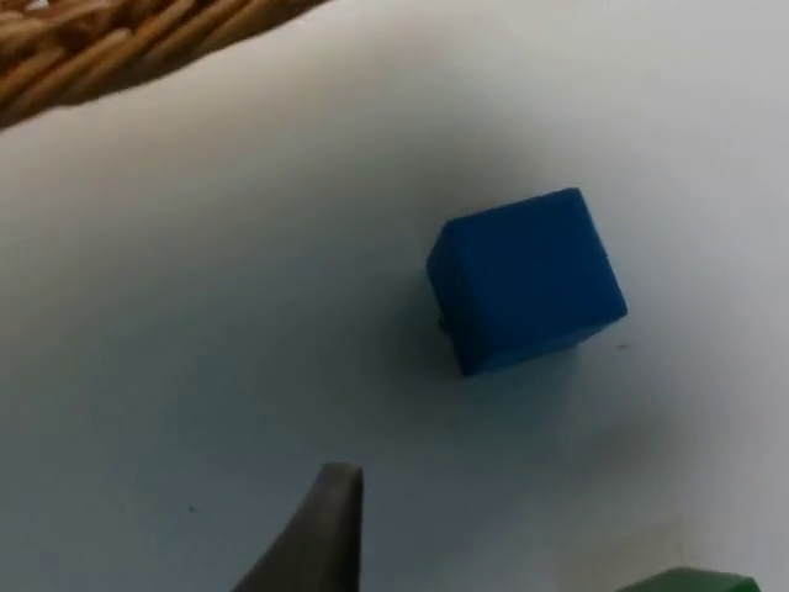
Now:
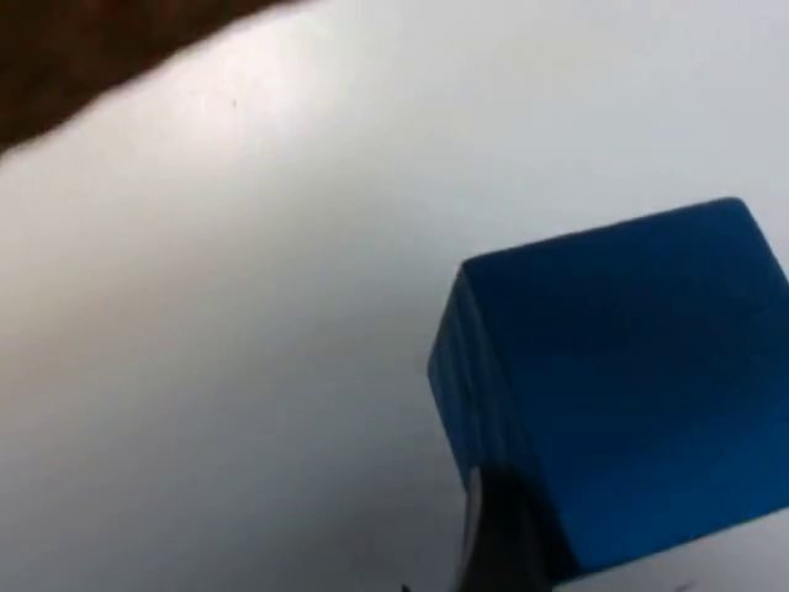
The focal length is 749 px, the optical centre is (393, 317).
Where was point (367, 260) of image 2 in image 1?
[435, 114]
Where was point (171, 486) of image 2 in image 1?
[292, 251]
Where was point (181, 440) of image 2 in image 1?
[300, 223]
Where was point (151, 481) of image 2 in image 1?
[279, 246]
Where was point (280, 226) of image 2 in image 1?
[375, 81]
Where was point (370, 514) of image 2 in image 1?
[418, 286]
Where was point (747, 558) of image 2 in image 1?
[658, 345]
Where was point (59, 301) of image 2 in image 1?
[221, 117]
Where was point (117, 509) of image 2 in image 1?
[257, 261]
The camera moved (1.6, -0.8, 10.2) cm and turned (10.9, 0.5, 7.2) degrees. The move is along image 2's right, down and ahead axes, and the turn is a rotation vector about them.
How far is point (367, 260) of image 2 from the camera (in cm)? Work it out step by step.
Match in image 1: (435, 114)
Lens distortion: small
Without the rotation = (435, 114) rotated by (-10.9, -0.5, -7.2) degrees = (411, 258)
Shift in x = 411 - 367 = 44 px
Pixels from centre = 411 - 393 = 18 px
Depth = (focal length · move right - pixels from centre · move ahead) / shift = (749 · 1.6 - 18 · 10.2) / 44 = (1198.4 - 183.6) / 44 = 1014.8 / 44 = 23.1 cm
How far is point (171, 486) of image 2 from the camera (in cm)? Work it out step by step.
Match in image 1: (292, 251)
Lens distortion: small
Without the rotation = (292, 251) rotated by (-10.9, -0.5, -7.2) degrees = (287, 407)
Shift in x = 287 - 171 = 116 px
Pixels from centre = 287 - 393 = -106 px
Depth = (focal length · move right - pixels from centre · move ahead) / shift = (749 · 1.6 - (-106) · 10.2) / 116 = (1198.4 - (-1081.2)) / 116 = 2279.6 / 116 = 19.7 cm
